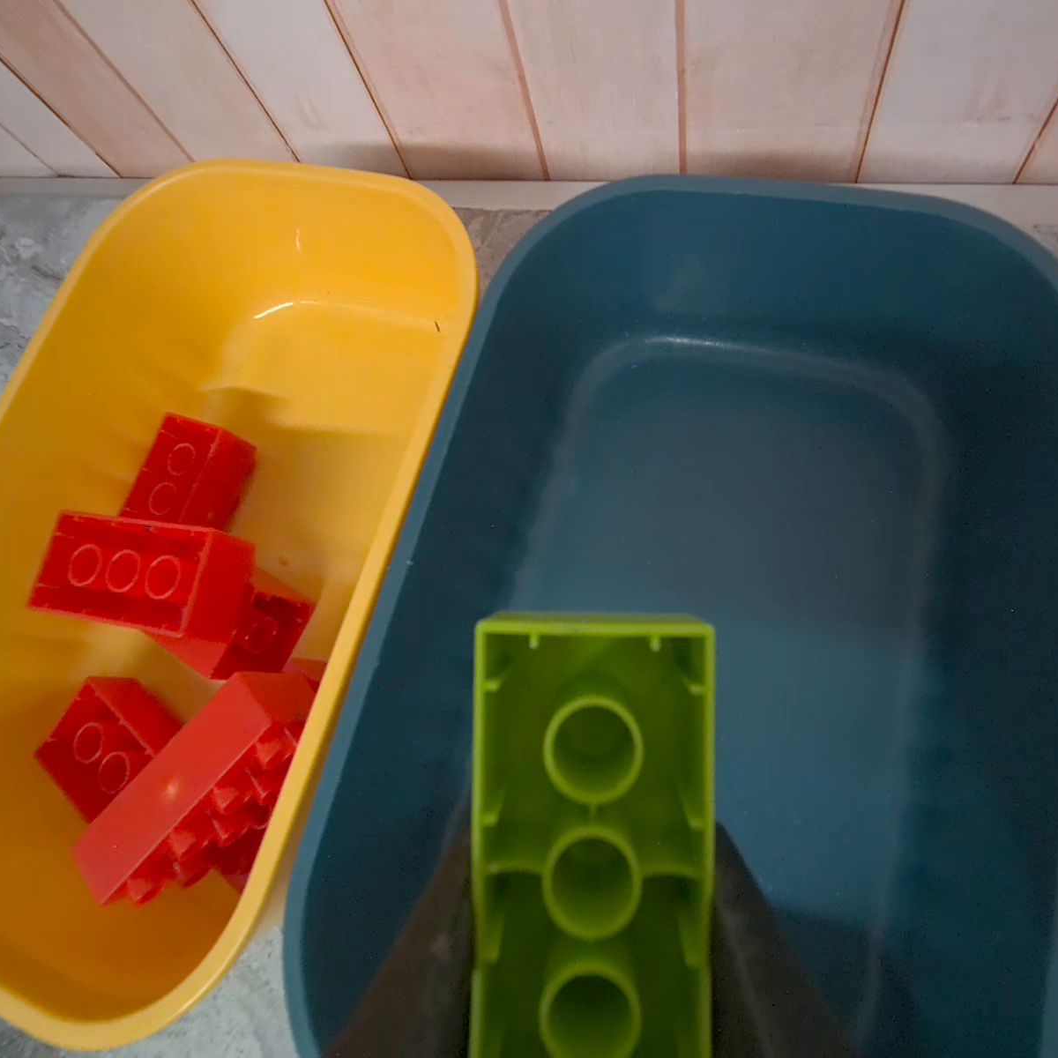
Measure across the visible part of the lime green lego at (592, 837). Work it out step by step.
True span ≈ 3.0 cm
Opposite edges: (470, 836), (713, 839)
Span in the image = √((713 − 470)² + (839 − 836)²) = 243 px
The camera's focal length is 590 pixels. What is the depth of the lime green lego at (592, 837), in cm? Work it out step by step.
Depth = focal length × true span / span in the image = 590 × 3.0 / 243 = 7.3 cm
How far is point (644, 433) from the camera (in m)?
0.228
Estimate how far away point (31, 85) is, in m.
0.332
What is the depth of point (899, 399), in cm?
21.6
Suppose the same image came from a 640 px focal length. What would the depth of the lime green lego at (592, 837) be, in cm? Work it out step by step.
Depth = focal length × true span / span in the image = 640 × 3.0 / 243 = 7.9 cm
